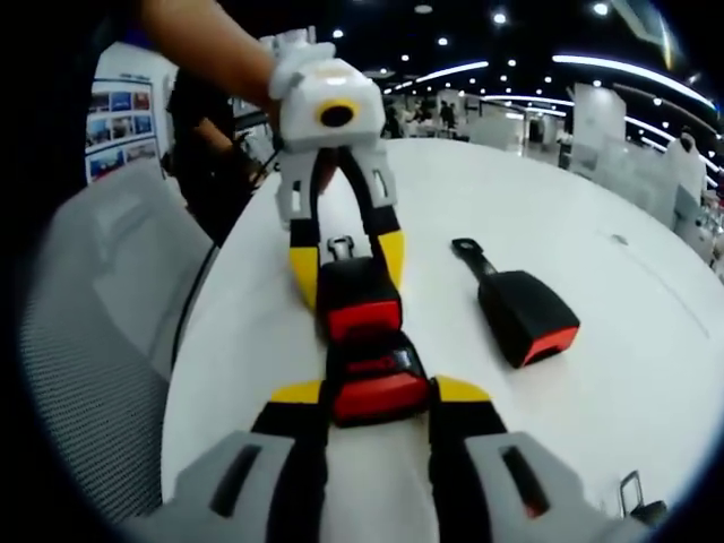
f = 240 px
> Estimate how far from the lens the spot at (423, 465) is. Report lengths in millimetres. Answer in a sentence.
In camera coordinates, the spot at (423, 465) has a depth of 86 millimetres.
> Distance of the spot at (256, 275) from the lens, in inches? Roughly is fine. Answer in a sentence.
From where the picture was taken, the spot at (256, 275) is about 9 inches away.
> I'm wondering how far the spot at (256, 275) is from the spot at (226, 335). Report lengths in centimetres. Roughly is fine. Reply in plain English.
Straight-line distance, the spot at (226, 335) to the spot at (256, 275): 8 centimetres.
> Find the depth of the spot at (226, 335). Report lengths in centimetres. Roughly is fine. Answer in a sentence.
From where the picture was taken, the spot at (226, 335) is about 16 centimetres away.
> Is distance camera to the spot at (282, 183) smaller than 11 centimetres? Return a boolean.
false
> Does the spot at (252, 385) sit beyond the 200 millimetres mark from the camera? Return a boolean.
false
